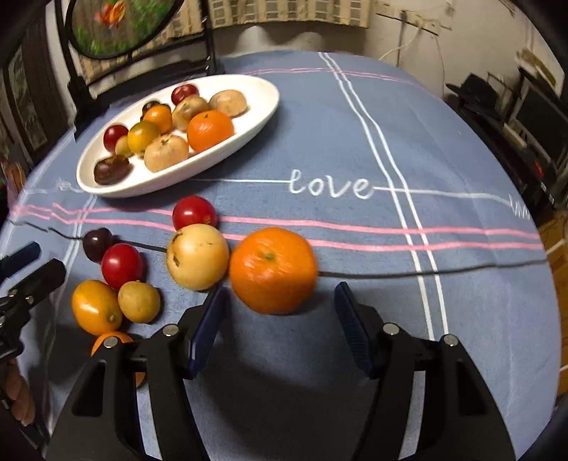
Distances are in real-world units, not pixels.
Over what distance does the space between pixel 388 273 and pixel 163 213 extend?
6.73 inches

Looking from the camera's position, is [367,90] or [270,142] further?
[367,90]

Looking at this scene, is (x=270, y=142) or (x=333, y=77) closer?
(x=270, y=142)

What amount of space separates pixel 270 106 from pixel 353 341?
0.207 metres

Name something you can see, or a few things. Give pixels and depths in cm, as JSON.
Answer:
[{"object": "tan fruit", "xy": [197, 255], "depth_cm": 10.4}, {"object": "orange mandarin", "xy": [272, 270], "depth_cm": 9.5}, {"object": "dark plum", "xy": [97, 243], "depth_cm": 12.2}, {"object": "white oval plate", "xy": [262, 106], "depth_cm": 21.5}]

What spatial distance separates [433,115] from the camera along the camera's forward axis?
0.738 feet

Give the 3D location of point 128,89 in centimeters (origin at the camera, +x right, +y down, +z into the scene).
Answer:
(-32.4, -30.1, 30.1)

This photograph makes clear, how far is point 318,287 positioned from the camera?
122mm

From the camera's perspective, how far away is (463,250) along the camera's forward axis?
0.121 meters

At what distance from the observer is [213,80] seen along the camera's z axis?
0.260 m

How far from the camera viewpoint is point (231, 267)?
10.3cm

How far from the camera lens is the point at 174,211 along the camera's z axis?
0.435 feet

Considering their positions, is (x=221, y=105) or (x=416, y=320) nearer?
(x=416, y=320)

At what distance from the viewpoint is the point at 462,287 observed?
0.108 metres

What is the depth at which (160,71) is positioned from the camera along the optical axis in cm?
29.2

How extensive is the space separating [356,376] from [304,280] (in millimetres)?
62

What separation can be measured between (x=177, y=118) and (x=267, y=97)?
0.104 meters

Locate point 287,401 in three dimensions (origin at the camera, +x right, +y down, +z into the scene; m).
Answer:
(0.003, 0.088, 0.087)
